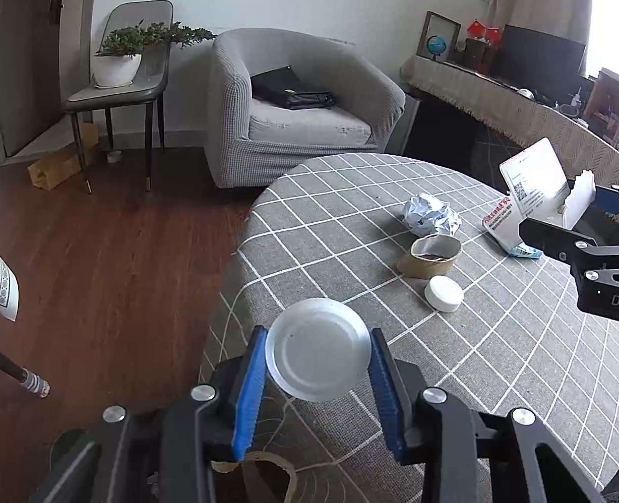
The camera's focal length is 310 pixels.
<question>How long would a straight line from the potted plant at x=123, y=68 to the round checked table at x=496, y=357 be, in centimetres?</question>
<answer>141.8</answer>
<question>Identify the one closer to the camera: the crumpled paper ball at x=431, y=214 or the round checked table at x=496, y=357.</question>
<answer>round checked table</answer>
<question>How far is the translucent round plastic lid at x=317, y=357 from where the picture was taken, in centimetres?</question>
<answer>11.2</answer>
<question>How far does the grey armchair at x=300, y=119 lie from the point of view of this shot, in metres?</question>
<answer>1.028</answer>
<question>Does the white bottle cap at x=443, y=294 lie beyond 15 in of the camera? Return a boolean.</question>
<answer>False</answer>
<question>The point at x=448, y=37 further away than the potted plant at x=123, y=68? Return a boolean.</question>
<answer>True</answer>
